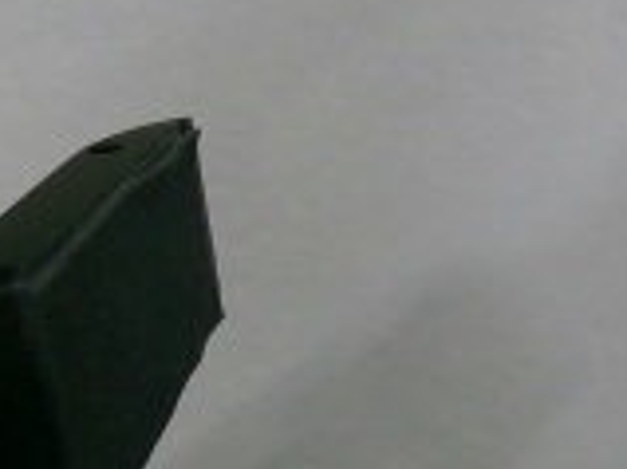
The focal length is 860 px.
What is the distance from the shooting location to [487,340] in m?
0.132

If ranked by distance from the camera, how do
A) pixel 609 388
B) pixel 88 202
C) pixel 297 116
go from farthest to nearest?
1. pixel 297 116
2. pixel 609 388
3. pixel 88 202

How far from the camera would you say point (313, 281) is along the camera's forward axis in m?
0.141

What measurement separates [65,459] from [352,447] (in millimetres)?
59

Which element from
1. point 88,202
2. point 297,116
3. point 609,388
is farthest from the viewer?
point 297,116

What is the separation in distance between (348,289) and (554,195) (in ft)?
0.124

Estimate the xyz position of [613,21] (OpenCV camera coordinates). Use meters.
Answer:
(0.055, -0.039, 0.151)

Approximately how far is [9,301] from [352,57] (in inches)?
3.78

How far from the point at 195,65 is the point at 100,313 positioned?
86mm

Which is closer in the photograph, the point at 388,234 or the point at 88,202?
the point at 88,202

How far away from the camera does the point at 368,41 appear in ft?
0.515

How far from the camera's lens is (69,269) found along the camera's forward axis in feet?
0.256

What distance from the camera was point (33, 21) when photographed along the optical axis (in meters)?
0.169

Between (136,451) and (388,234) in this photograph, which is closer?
(136,451)

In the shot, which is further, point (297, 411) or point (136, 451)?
point (297, 411)

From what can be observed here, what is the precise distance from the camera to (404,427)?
12.9cm

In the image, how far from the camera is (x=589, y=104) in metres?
0.145

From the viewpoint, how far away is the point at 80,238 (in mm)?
80

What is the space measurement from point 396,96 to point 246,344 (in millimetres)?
50

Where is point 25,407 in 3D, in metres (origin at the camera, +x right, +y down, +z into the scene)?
(-0.023, 0.015, 0.077)

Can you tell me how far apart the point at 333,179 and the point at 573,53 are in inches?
1.94

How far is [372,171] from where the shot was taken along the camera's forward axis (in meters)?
0.147

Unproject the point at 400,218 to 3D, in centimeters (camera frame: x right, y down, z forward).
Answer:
(1.5, -0.3, 14.3)
